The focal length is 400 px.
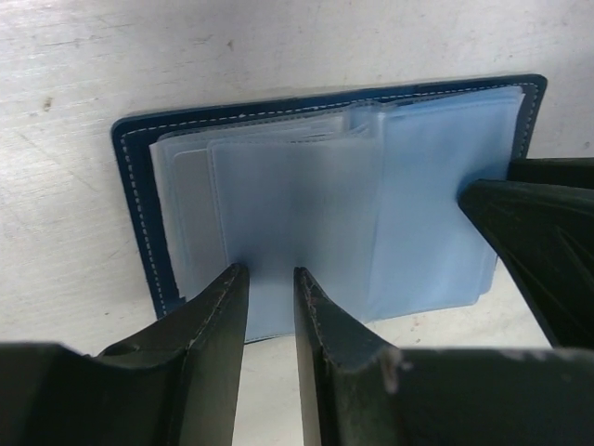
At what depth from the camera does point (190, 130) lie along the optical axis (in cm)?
12.5

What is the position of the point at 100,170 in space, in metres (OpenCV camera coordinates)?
(-0.062, -0.016, 0.123)

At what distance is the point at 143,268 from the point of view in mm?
144

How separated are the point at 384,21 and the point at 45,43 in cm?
9.9

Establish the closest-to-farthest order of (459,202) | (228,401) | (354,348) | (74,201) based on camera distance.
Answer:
(354,348)
(228,401)
(74,201)
(459,202)

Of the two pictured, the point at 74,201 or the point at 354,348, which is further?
the point at 74,201

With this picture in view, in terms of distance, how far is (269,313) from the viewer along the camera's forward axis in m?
0.170

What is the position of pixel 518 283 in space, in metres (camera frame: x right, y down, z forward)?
(0.079, 0.022, 0.145)

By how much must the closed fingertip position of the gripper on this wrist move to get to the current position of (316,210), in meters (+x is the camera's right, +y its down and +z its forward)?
(0.018, -0.023, 0.001)

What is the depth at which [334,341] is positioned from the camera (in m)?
0.078

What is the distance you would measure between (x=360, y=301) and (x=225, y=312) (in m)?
0.096

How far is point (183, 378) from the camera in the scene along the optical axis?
0.058m

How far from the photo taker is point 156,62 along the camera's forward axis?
4.50 inches

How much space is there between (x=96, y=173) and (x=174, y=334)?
6.9 centimetres

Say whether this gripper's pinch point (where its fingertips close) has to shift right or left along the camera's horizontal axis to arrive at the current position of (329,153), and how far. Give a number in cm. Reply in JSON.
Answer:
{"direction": "right", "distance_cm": 2.2}

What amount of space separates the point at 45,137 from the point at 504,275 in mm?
215

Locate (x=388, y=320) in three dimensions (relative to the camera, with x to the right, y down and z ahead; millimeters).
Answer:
(46, 49, 202)

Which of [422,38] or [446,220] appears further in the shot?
[446,220]

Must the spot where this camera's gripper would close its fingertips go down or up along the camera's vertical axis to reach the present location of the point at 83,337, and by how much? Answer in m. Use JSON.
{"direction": "down", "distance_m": 0.026}

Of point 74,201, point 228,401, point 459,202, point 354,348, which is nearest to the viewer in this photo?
point 354,348

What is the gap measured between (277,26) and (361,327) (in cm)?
9.0

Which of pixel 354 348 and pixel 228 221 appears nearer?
pixel 354 348

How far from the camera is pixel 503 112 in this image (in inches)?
5.98

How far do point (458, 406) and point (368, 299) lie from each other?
153mm

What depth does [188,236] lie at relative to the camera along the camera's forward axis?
14.0cm

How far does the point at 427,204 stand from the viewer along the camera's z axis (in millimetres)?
163

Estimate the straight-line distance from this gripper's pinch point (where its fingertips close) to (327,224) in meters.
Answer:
0.029
